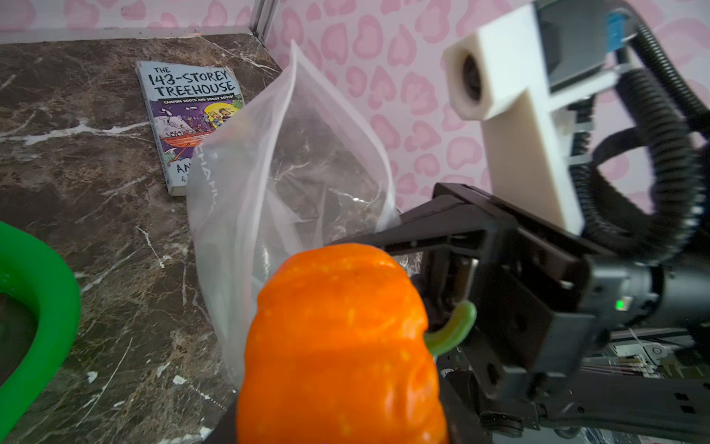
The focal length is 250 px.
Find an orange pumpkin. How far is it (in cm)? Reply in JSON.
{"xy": [341, 380], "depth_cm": 5.5}
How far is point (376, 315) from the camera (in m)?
0.063
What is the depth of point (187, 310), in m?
0.280
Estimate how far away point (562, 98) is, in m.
0.093
